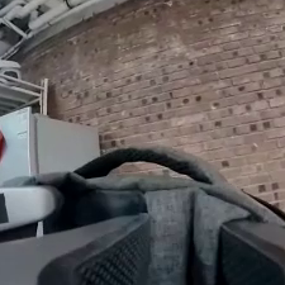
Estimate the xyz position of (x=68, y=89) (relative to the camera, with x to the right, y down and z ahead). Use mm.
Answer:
(-626, -433, 1562)

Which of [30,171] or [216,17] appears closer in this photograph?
[30,171]

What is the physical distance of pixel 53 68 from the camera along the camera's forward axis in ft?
5.49

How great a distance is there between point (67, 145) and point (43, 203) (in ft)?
3.25

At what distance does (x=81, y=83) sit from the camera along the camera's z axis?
4.936 feet

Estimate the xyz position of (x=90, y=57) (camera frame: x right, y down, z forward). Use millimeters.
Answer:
(-443, -680, 1483)

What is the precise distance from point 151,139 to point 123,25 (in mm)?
937

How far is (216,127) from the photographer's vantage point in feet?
3.46

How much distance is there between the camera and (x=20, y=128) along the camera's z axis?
836mm

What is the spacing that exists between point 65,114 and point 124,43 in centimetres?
74.5

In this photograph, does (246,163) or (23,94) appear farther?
(23,94)

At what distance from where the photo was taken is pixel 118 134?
4.368ft

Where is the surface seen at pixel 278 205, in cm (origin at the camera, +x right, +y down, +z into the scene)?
(74.3, 38.0, 89.1)

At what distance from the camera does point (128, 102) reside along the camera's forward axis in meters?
1.31

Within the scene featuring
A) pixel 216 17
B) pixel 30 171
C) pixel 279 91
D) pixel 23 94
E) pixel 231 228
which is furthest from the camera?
pixel 23 94

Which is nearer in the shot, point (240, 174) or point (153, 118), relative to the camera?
point (240, 174)

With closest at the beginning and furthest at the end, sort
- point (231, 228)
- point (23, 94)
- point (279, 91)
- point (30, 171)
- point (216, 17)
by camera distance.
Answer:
point (231, 228) → point (30, 171) → point (279, 91) → point (216, 17) → point (23, 94)

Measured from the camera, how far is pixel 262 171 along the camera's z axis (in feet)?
3.06

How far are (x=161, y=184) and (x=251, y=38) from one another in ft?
4.15

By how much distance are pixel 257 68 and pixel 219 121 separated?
1.311ft

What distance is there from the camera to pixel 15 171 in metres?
0.84

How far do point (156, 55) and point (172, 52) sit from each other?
119 mm

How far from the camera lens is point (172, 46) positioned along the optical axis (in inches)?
46.60
